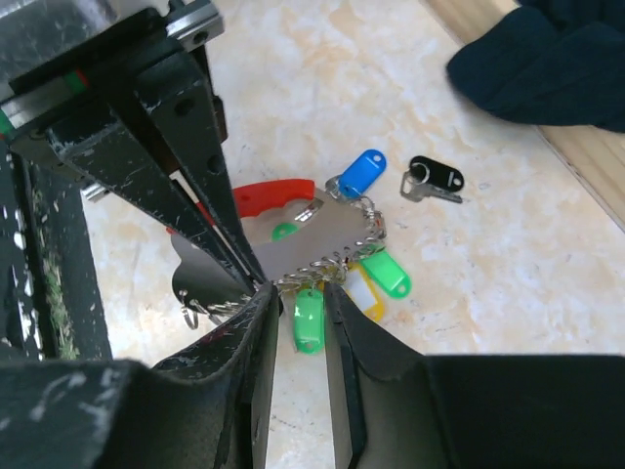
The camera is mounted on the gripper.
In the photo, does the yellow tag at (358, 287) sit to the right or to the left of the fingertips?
right
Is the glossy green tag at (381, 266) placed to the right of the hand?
yep
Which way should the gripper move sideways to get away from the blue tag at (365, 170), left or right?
left
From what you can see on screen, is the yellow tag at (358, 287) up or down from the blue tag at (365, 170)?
down
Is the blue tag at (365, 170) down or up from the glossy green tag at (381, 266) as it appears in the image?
up
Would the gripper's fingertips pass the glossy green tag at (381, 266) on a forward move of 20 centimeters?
yep
